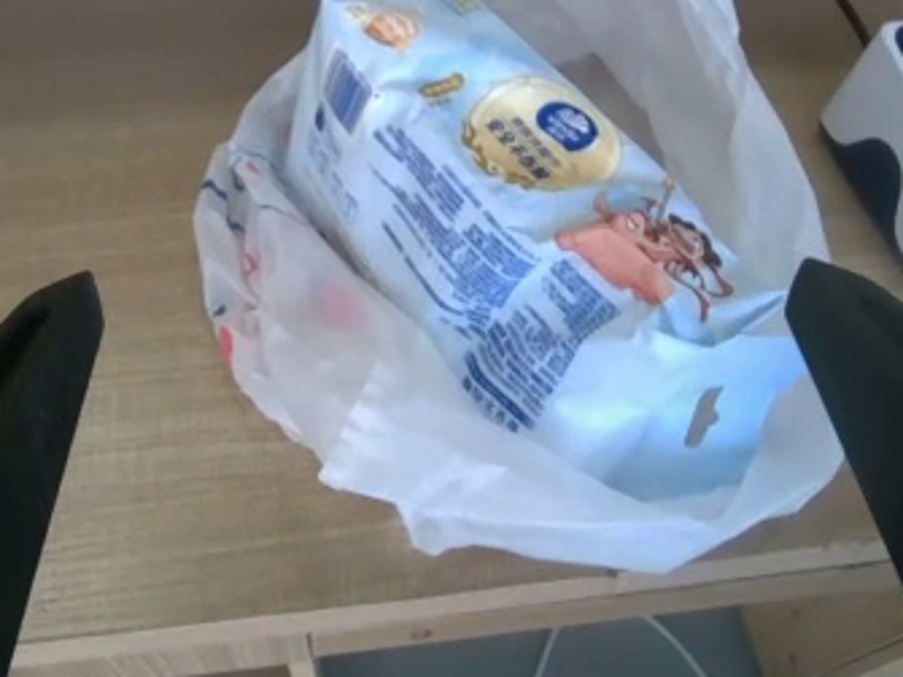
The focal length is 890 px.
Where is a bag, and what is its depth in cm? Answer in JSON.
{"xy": [500, 381], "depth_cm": 32.0}
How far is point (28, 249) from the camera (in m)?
0.405
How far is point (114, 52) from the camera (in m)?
0.475
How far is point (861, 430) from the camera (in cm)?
11.0
